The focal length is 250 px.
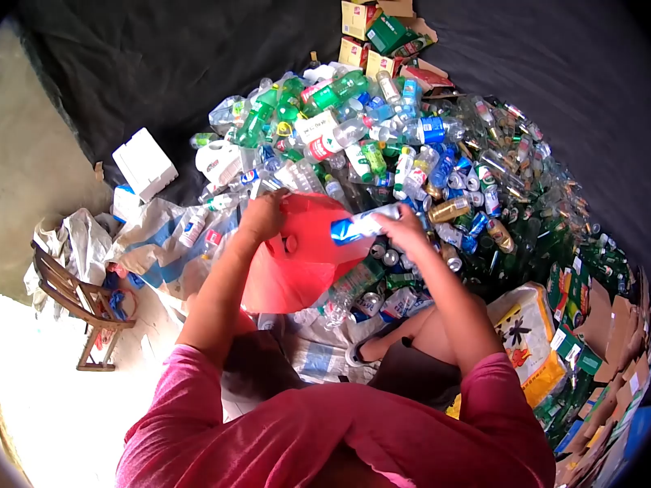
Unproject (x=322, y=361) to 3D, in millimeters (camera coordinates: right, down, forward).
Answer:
(-11, 436, 859)

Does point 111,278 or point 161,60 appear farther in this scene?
point 111,278

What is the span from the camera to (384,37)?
3.441 ft

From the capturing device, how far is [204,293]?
1.292ft

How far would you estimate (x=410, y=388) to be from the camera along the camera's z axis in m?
0.472

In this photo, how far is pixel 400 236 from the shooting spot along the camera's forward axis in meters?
0.489

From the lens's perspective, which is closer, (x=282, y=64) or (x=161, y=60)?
(x=161, y=60)

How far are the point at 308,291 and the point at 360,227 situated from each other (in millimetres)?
192

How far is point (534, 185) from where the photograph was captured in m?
0.840

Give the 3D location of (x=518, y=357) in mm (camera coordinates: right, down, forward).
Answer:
(778, 467, 706)

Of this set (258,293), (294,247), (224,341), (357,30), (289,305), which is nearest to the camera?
(224,341)

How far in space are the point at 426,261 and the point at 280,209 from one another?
0.311 metres

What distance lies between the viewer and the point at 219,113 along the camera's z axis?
1.209m

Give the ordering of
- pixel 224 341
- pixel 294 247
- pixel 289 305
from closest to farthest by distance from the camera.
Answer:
pixel 224 341
pixel 289 305
pixel 294 247

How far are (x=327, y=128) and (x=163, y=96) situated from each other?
2.919 feet

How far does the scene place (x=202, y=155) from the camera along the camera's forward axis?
104.2 centimetres

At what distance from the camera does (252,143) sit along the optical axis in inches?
40.86

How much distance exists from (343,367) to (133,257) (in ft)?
2.988

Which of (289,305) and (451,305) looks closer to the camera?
(451,305)

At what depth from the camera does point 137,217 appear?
984mm

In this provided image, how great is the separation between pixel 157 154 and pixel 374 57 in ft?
4.540

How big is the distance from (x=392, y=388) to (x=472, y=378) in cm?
24.2

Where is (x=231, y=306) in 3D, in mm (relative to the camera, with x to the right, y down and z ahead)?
(-161, 109, 404)
